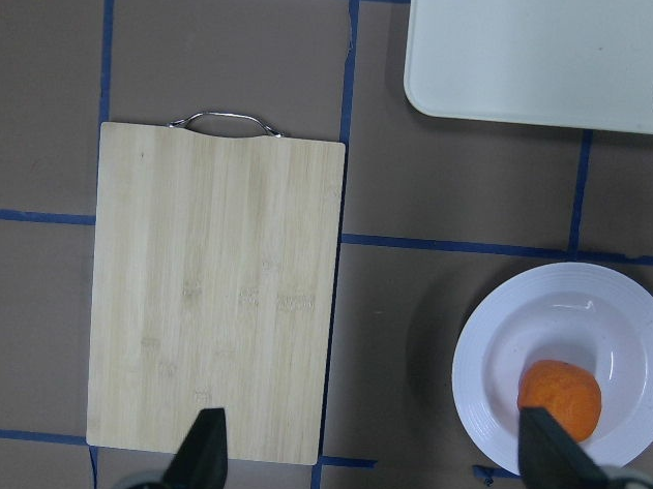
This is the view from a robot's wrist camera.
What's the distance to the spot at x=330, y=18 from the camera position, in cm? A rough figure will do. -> 47 cm
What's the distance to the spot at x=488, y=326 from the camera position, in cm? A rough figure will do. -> 47 cm
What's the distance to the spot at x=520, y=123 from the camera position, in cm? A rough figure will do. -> 48 cm
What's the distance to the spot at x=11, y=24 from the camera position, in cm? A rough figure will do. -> 48 cm
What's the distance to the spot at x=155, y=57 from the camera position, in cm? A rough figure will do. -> 48 cm
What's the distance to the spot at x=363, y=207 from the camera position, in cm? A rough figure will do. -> 49 cm
